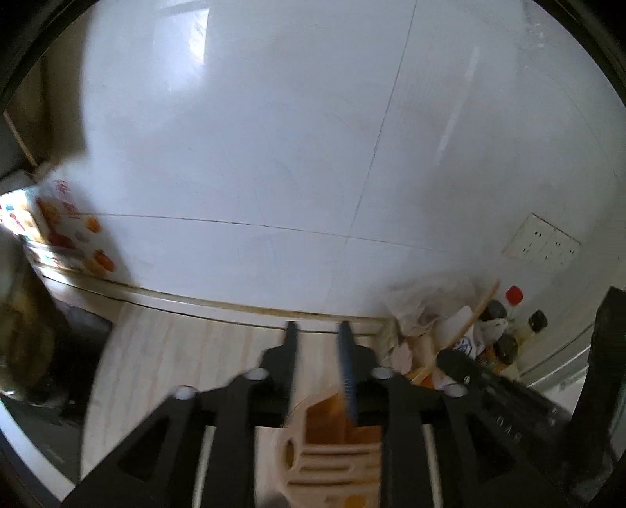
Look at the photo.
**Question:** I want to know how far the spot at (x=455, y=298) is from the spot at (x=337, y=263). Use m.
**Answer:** 0.208 m.

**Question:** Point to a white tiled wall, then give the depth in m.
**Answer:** (x=274, y=156), 0.212 m

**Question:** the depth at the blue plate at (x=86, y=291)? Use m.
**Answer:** I don't see a blue plate.

